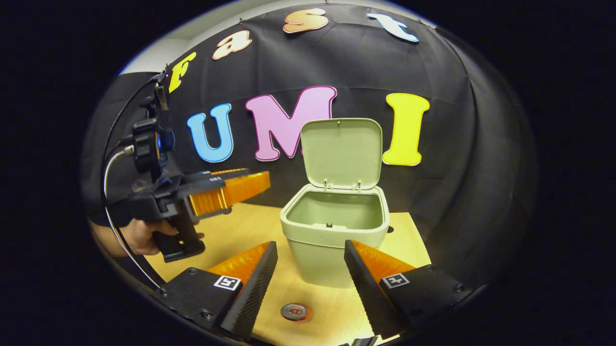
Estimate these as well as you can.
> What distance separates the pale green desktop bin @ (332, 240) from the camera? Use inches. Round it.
9 inches
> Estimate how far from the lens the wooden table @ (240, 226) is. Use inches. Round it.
26 inches
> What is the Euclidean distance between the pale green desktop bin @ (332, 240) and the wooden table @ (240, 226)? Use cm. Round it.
58 centimeters
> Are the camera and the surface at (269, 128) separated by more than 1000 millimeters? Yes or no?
no
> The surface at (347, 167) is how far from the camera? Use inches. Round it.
15 inches
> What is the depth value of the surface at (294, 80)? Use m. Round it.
0.44 meters
